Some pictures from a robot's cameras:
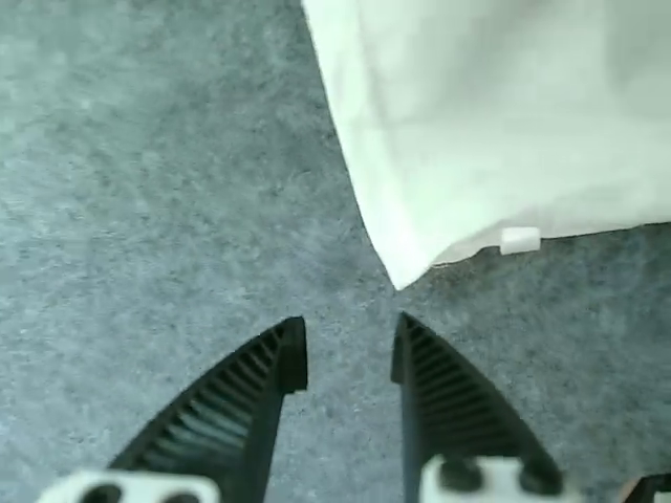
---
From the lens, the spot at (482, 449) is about 8.3cm away.
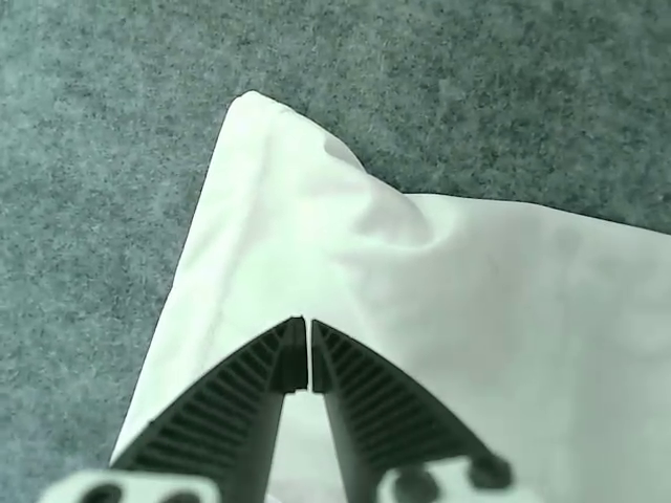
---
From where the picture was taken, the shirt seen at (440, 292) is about 17.8cm away.
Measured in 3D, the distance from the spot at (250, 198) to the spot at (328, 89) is 5.2cm.
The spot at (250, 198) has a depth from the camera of 18.0cm.
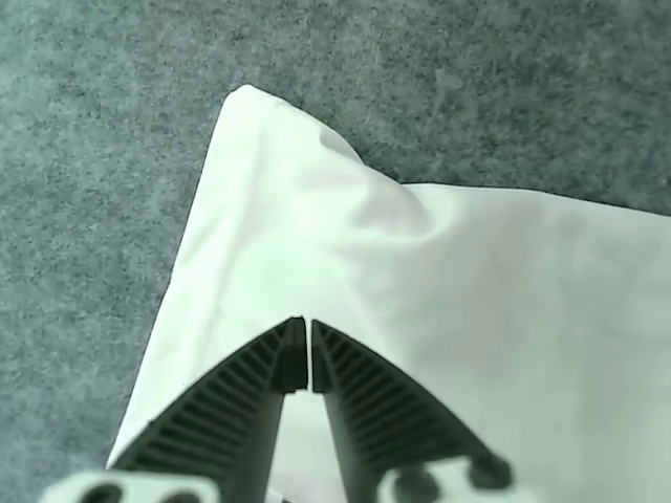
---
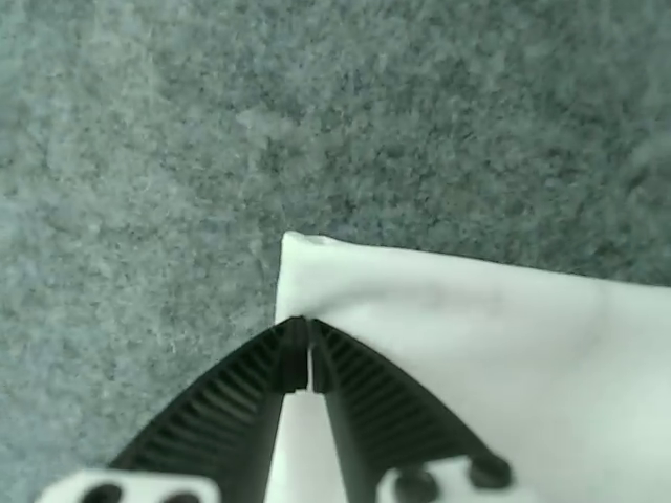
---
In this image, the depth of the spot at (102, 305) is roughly 12.5cm.
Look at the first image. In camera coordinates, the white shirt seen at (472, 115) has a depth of 17.9cm.
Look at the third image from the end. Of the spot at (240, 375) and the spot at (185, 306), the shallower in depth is the spot at (240, 375).
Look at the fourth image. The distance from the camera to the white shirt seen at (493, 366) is 12.9cm.
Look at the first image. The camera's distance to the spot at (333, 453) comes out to 23.8cm.
